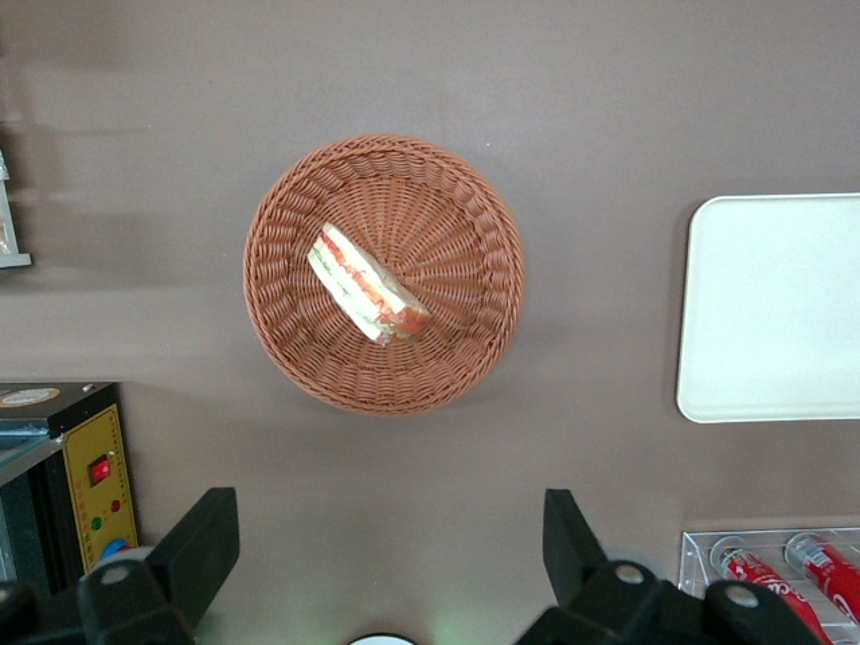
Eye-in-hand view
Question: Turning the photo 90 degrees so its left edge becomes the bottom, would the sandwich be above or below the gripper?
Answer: Below

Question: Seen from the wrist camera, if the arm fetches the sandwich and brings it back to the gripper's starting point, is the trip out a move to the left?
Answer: Yes

